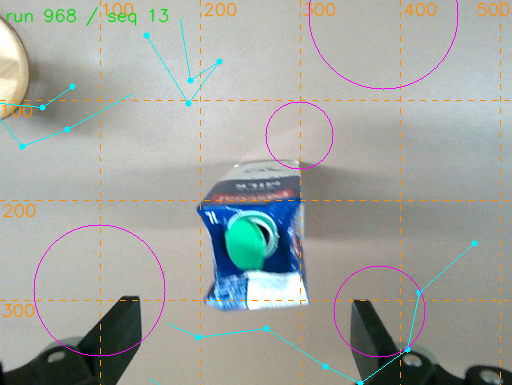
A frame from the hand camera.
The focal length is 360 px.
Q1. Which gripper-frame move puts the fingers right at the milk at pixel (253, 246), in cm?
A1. 0.1 centimetres to the right / 1.9 centimetres up / 5.8 centimetres forward

